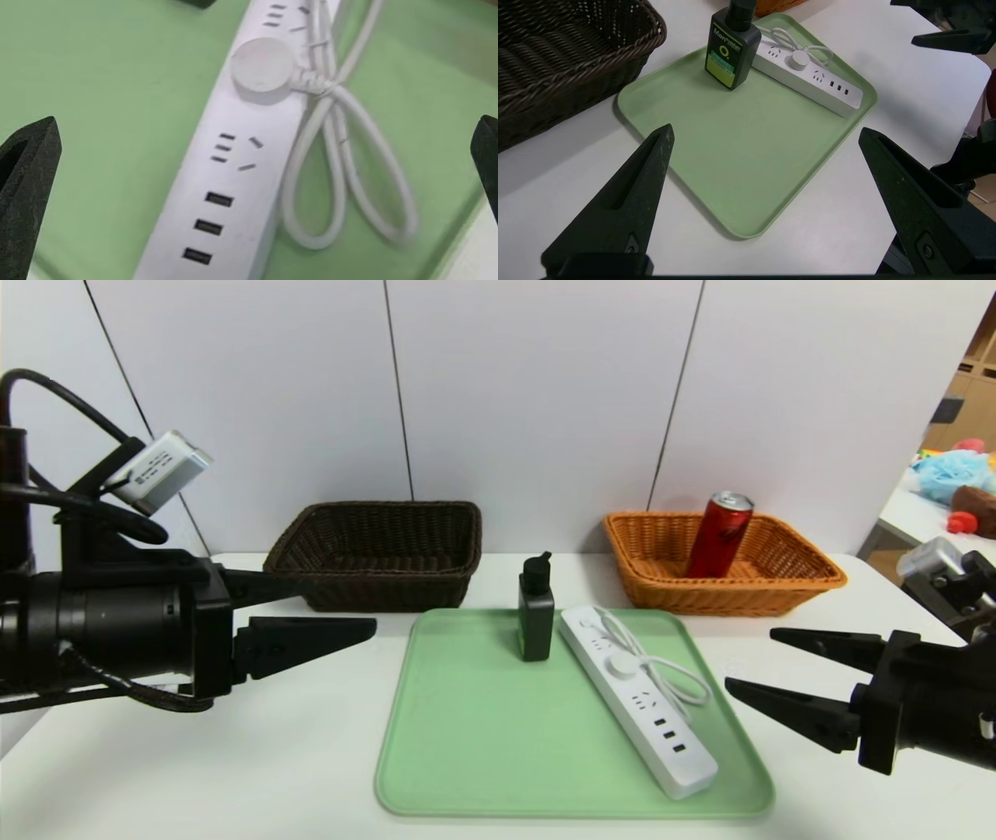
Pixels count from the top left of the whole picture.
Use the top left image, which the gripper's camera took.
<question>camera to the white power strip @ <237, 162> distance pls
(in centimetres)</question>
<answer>25.5 centimetres</answer>
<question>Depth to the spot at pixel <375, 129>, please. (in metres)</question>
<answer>0.251 metres</answer>
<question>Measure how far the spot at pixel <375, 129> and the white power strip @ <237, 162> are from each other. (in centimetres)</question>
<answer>6.5 centimetres</answer>
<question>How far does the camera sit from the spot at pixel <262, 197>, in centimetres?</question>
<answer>24.5 centimetres</answer>
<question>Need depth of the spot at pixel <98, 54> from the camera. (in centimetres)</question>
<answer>33.7 centimetres</answer>
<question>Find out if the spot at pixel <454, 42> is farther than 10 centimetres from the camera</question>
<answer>yep</answer>
